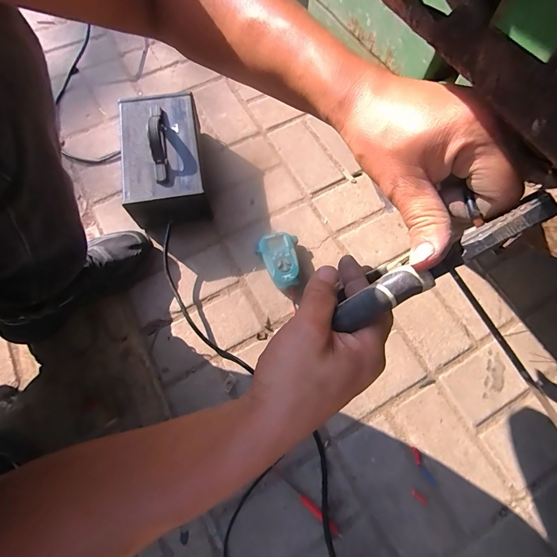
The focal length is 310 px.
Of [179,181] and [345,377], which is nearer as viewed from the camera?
[345,377]

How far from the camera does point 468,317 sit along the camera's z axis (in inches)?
21.82

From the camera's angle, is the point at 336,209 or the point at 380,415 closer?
the point at 380,415

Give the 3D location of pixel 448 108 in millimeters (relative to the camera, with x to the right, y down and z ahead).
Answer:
(88, -88, 162)

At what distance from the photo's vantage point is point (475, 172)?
16.3 cm

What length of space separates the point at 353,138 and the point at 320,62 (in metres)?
0.056

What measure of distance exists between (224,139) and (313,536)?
0.739m

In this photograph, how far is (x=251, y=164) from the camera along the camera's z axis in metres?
0.675

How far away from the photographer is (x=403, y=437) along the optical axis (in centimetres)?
48.7

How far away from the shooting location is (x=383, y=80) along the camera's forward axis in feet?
0.638

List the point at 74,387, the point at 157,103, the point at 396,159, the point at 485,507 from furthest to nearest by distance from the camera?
the point at 157,103 → the point at 74,387 → the point at 485,507 → the point at 396,159

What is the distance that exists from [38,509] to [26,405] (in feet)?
1.307

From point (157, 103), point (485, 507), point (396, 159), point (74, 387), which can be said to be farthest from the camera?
point (157, 103)

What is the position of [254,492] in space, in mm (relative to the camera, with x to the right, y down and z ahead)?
(-36, 321, 472)

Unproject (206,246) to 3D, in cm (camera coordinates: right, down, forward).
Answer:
(-13.9, -6.1, 60.8)

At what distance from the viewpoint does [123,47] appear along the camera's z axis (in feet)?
2.697

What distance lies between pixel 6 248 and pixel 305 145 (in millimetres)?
575

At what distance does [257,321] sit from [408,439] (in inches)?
11.86

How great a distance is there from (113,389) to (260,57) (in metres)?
0.512

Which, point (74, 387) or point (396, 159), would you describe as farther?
point (74, 387)

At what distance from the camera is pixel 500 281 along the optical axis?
588 millimetres

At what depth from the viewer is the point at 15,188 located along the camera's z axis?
25.8 centimetres

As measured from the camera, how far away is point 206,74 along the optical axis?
778 millimetres
